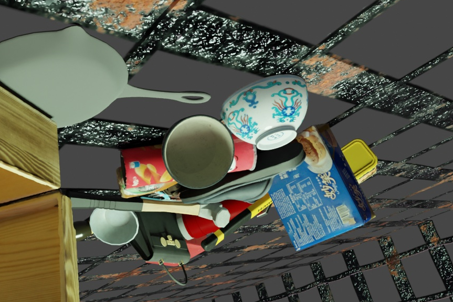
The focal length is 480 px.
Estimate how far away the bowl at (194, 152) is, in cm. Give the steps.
Edge pixels: (198, 114), (198, 189)
Actual size across the view ~ 11.9 cm
Size in pixels = 189 - 114 = 75 px
Distance from the camera = focal length * actual size / size in pixels = 480 * 11.9 / 75 = 76.2 cm
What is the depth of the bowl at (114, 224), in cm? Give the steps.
Edge pixels: (89, 226), (138, 226)
Actual size across the view ~ 10.7 cm
Size in pixels = 138 - 89 = 49 px
Distance from the camera = focal length * actual size / size in pixels = 480 * 10.7 / 49 = 104.8 cm
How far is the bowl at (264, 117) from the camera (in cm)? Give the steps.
Edge pixels: (220, 111), (306, 111)
Actual size across the view ~ 13.7 cm
Size in pixels = 306 - 220 = 86 px
Distance from the camera = focal length * actual size / size in pixels = 480 * 13.7 / 86 = 76.5 cm
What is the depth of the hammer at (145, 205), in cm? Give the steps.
Edge pixels: (63, 193), (229, 215)
Actual size across the view ~ 34.1 cm
Size in pixels = sqrt((229 - 63)**2 + (215 - 193)**2) = 167 px
Distance from the camera = focal length * actual size / size in pixels = 480 * 34.1 / 167 = 98.0 cm
